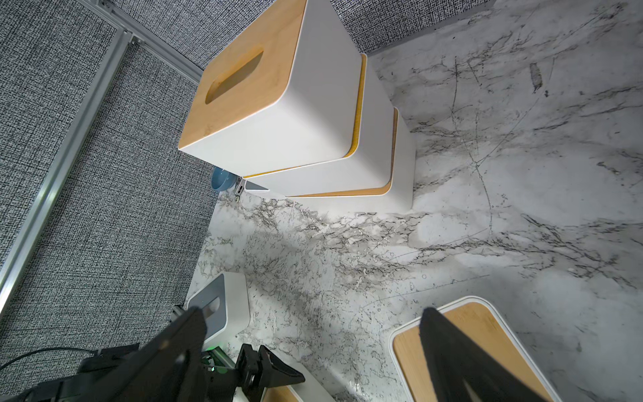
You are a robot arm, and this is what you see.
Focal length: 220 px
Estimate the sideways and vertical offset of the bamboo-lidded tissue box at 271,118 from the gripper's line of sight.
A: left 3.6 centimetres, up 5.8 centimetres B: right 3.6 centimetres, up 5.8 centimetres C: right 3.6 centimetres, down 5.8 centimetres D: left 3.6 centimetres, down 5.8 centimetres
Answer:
A
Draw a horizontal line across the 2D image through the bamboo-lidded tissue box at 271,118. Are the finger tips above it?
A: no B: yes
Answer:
A
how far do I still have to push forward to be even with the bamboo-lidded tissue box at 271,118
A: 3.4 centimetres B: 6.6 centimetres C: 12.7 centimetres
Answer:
C
